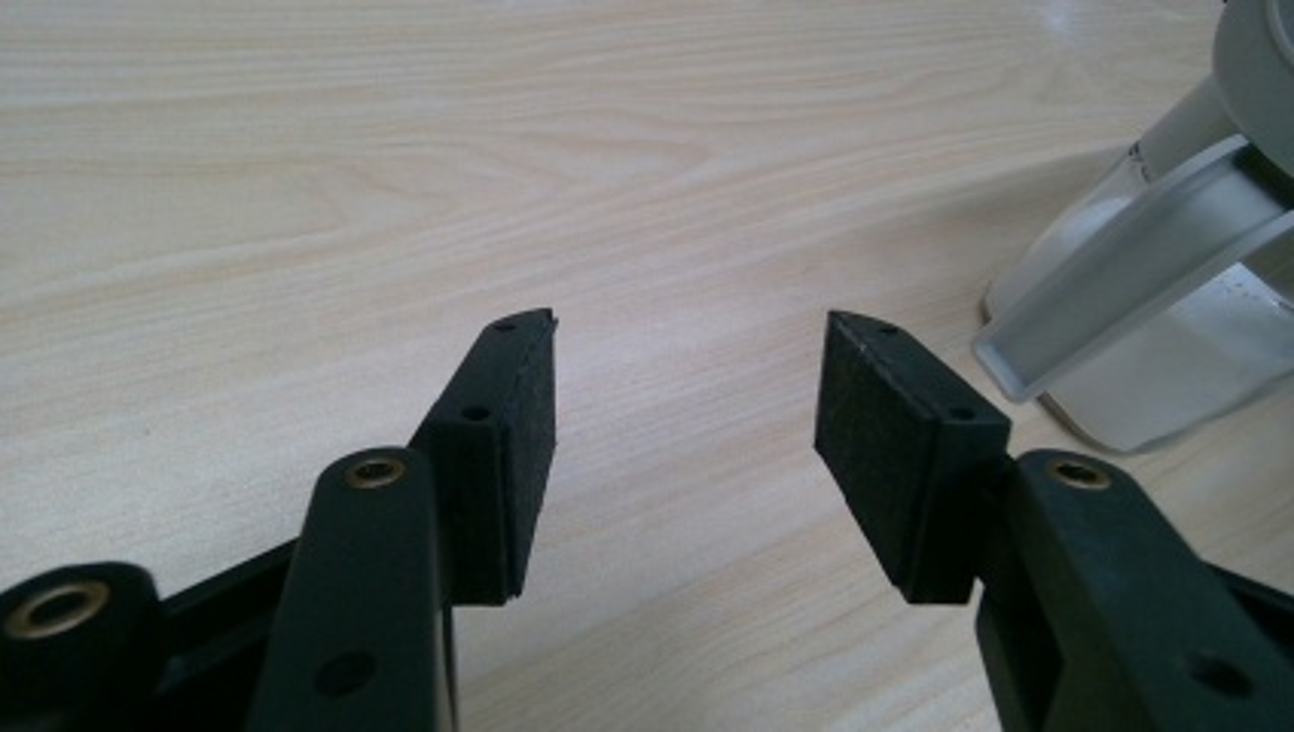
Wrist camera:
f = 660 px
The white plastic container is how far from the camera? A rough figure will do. 15cm
